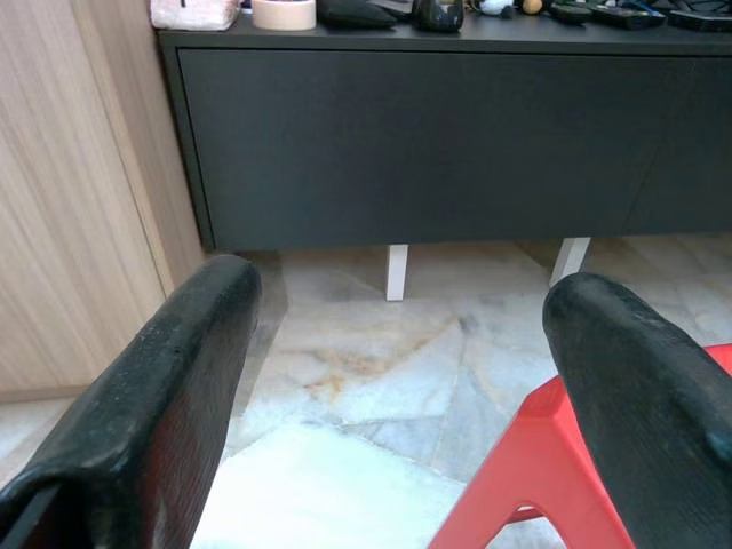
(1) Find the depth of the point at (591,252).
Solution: 1263 millimeters
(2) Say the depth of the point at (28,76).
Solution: 458 millimeters
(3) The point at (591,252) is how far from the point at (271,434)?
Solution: 971 millimeters
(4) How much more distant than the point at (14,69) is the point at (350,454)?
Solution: 315 millimeters
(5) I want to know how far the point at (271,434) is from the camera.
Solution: 789 millimeters
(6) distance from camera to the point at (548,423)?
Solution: 301 millimeters
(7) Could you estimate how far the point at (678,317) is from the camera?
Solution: 1062 millimeters
